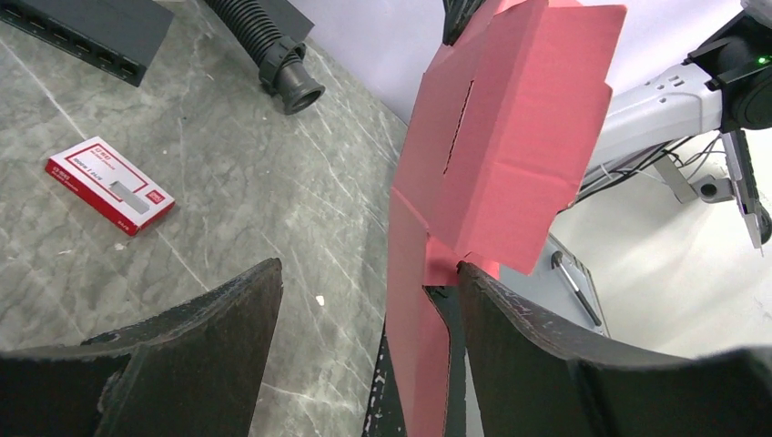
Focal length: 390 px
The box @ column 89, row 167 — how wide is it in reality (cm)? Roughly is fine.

Just about 4cm.

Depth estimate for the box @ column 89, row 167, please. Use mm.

261mm from the camera.

